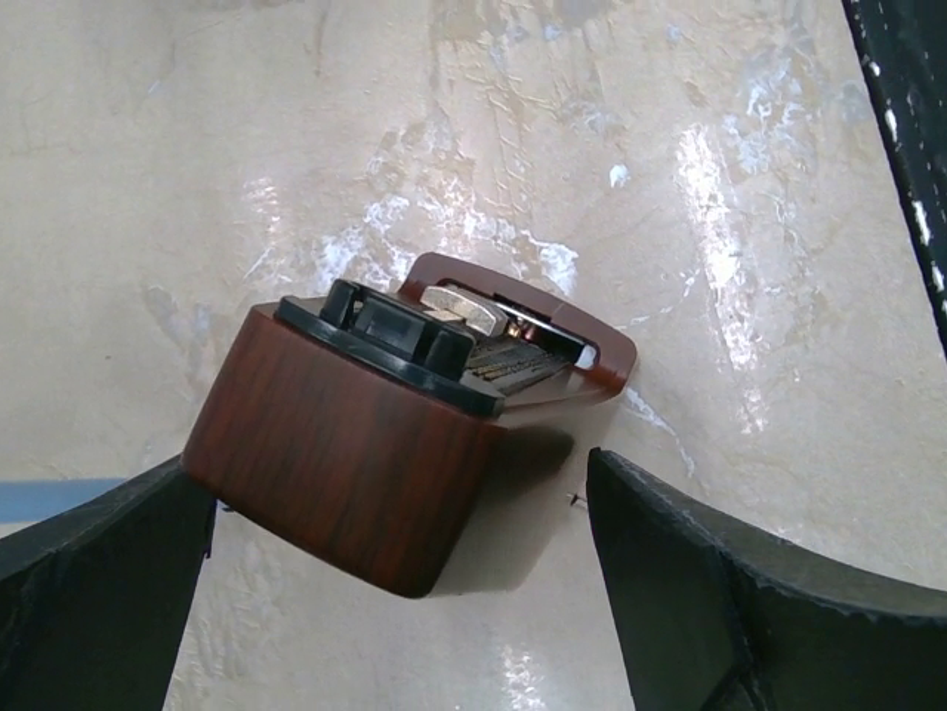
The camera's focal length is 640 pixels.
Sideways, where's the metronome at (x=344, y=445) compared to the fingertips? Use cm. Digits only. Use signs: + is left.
0.3
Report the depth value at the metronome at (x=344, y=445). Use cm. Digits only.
7.7
